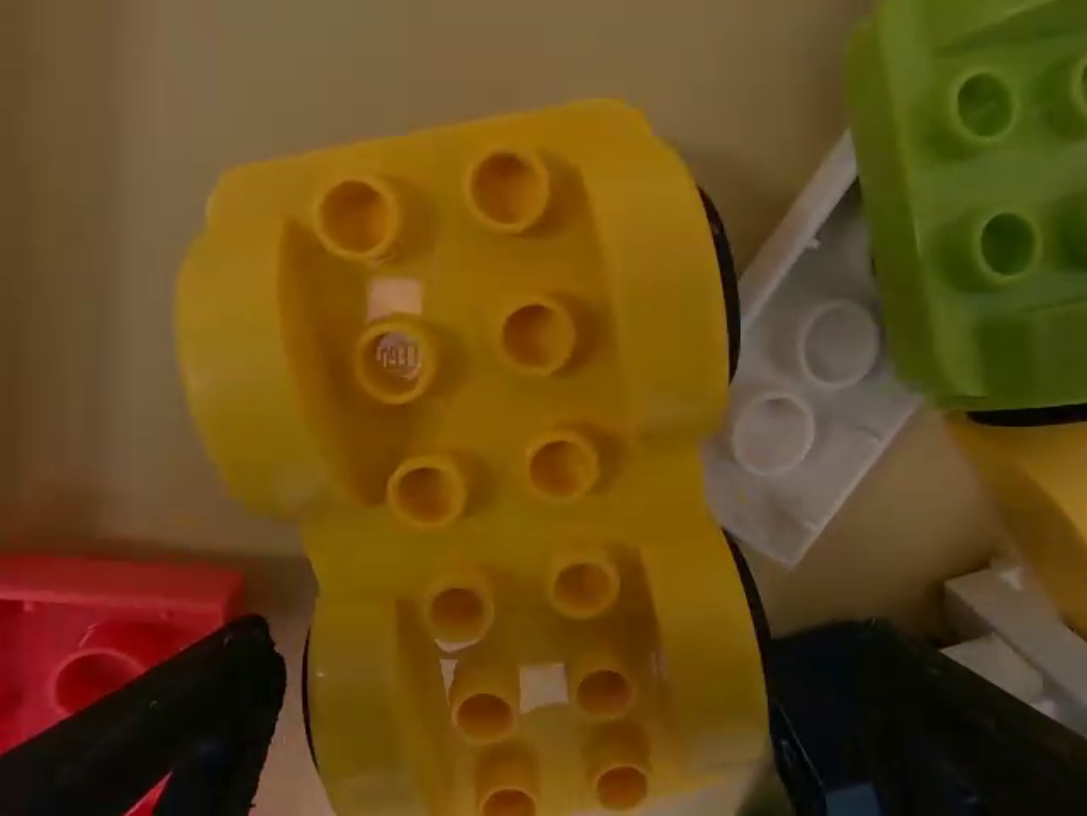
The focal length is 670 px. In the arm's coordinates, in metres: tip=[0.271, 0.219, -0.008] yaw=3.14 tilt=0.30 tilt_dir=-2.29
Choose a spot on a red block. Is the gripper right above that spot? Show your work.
Red block: at (84, 629)
Spot straight below the gripper: (561, 655)
Error right in the image ≈ -0.064 m
Error up in the image ≈ 0.007 m
Image right, in the arm's axes = (cos(yaw), sin(yaw)) = (cos(3.14), sin(3.14)) = (-1.000, 0.002)
Image up, in the arm's axes = (-sin(yaw), cos(yaw)) = (-0.002, -1.000)
Move = error right × image right + error up × image up = -0.064 × (-1.000, 0.002) + 0.007 × (-0.002, -1.000) = (0.064, -0.007) m
Target = tip + move = (0.271, 0.219) + (0.064, -0.007) = (0.335, 0.212) m
Distance to move = √(0.064² + (-0.007)²) = 0.064 m
Lined up (within 0.02 m)? 0.064 ≥ 0.02, so no
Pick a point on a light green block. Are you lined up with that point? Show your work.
Light green block: at (977, 221)
Spot straight below the gripper: (561, 655)
Error right in the image ≈ 0.046 m
Error up in the image ≈ 0.059 m
Image right, in the arm's axes = (cos(yaw), sin(yaw)) = (cos(3.14), sin(3.14)) = (-1.000, 0.002)
Image up, in the arm's axes = (-sin(yaw), cos(yaw)) = (-0.002, -1.000)
Move = error right × image right + error up × image up = 0.046 × (-1.000, 0.002) + 0.059 × (-0.002, -1.000) = (-0.046, -0.059) m
Target = tip + move = (0.271, 0.219) + (-0.046, -0.059) = (0.225, 0.160) m
Distance to move = √((-0.046)² + (-0.059)²) = 0.075 m
Lined up (within 0.02 m)? 0.075 ≥ 0.02, so no
